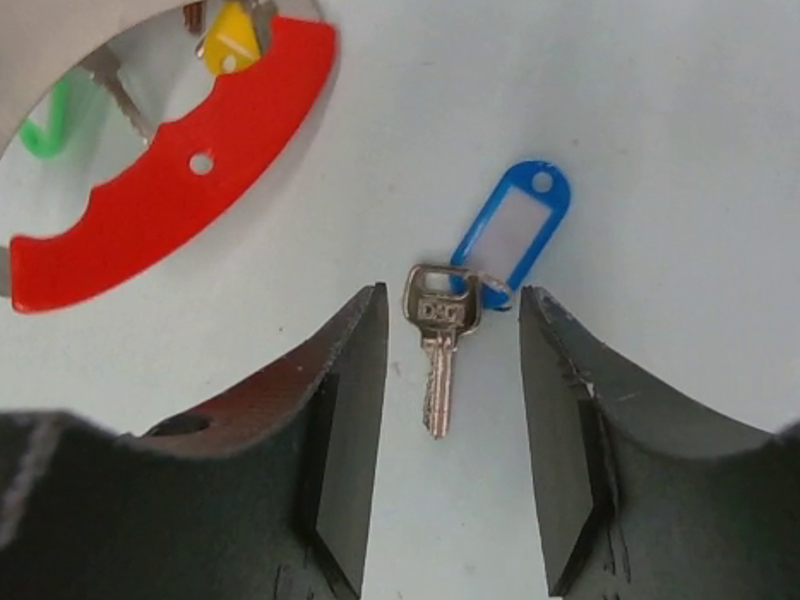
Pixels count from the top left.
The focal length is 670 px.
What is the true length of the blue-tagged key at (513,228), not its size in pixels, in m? Best guess, 0.039 m.
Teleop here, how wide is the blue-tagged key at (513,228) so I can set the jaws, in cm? It's about 2.2 cm across.
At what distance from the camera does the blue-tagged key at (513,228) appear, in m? Estimated at 0.201 m.
